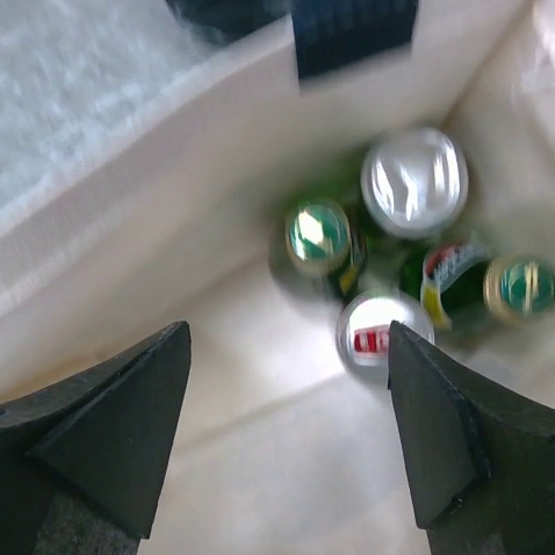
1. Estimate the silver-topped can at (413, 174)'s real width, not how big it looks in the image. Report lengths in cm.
5.3 cm
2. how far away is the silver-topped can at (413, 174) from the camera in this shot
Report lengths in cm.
23.2 cm
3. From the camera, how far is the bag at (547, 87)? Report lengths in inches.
6.2 in
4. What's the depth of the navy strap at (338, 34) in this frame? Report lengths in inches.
5.1 in
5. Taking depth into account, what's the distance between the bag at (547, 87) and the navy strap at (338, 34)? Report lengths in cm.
8.0 cm
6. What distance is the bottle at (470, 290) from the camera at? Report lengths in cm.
23.6 cm
